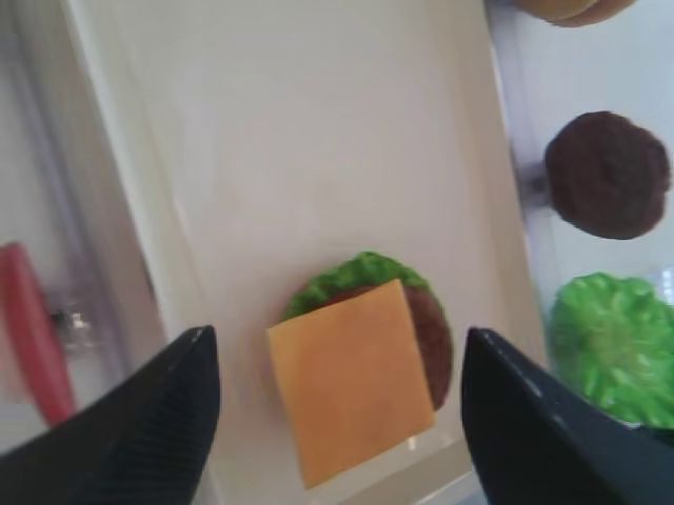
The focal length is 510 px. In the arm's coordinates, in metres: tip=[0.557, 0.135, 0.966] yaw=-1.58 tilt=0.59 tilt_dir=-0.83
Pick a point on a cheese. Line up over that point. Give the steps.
Cheese: pixel (344, 358)
Going straight down, the gripper lands at: (191, 285)
Error right in the image ≈ 0.069 m
Error up in the image ≈ -0.037 m
Image right, in the arm's axes = (cos(yaw), sin(yaw)) = (cos(-1.58), sin(-1.58)) = (-0.009, -1.000)
Image up, in the arm's axes = (-sin(yaw), cos(yaw)) = (1.000, -0.009)
Move = error right × image right + error up × image up = 0.069 × (-0.009, -1.000) + (-0.037) × (1.000, -0.009) = (-0.038, -0.069) m
Goal = tip + move = (0.557, 0.135) + (-0.038, -0.069) = (0.519, 0.066) m
Distance to move = √((-0.038)² + (-0.069)²) = 0.079 m
Lined up to begin with (within 0.02 m)? 0.079 ≥ 0.02, so no
